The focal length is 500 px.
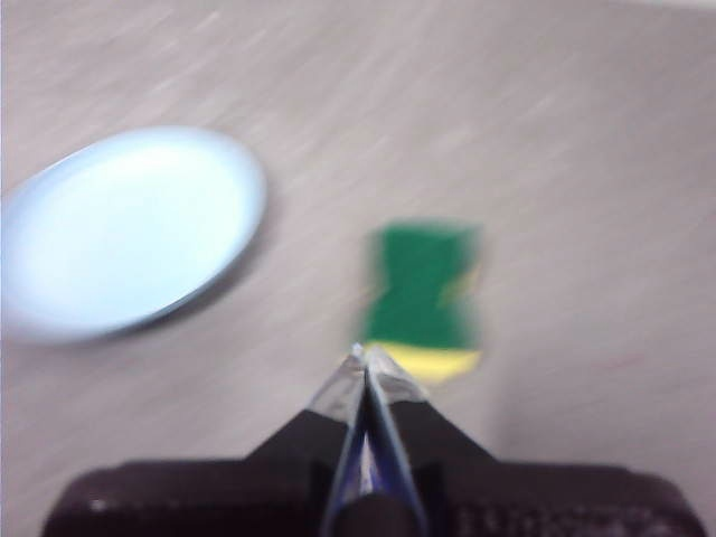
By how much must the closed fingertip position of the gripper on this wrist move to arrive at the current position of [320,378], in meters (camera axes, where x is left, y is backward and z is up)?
(0.029, -0.188, -0.045)

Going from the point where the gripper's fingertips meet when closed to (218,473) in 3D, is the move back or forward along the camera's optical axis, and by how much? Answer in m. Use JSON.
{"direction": "back", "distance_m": 0.077}

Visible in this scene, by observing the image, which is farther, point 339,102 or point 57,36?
point 57,36

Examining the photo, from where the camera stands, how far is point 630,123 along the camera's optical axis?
461 millimetres

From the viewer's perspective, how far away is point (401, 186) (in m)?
0.43

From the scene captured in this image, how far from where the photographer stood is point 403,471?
81 mm

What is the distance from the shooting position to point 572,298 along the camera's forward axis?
13.70 inches

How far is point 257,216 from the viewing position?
16.22 inches

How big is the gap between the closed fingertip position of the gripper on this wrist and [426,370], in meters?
0.19

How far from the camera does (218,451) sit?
29.6 centimetres

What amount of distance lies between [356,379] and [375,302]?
0.21 meters

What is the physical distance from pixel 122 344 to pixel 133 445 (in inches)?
2.93

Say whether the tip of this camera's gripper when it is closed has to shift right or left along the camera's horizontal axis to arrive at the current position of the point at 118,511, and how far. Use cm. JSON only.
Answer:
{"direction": "left", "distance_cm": 2.6}

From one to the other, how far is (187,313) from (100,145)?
0.19 meters

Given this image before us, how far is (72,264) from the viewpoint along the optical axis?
382 mm

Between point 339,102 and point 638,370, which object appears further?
point 339,102

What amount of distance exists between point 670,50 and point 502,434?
469 millimetres

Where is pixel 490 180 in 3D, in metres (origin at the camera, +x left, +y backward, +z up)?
(-0.104, -0.426, 0.073)

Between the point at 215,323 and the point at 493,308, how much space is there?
0.632ft

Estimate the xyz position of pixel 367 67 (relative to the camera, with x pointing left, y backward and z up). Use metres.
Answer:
(-0.001, -0.544, 0.215)

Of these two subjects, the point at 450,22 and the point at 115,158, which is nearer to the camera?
the point at 115,158

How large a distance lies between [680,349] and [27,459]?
40.3 cm

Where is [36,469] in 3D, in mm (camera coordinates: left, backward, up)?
(192, -294, -118)

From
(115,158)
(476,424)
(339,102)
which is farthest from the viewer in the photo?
(339,102)

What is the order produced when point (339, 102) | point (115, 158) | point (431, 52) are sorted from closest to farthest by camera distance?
point (115, 158), point (339, 102), point (431, 52)

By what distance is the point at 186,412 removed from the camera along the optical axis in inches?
12.28

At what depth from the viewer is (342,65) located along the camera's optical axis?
0.55 m
